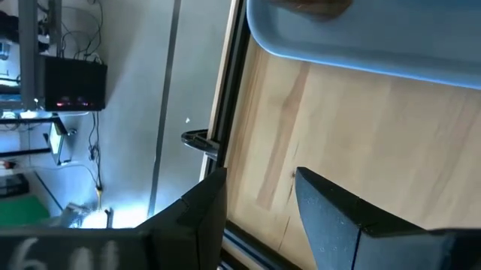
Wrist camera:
Figure out the three-component gripper-frame offset to the tray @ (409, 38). Use mm.
144 mm to the right; 65 mm up; 144 mm forward
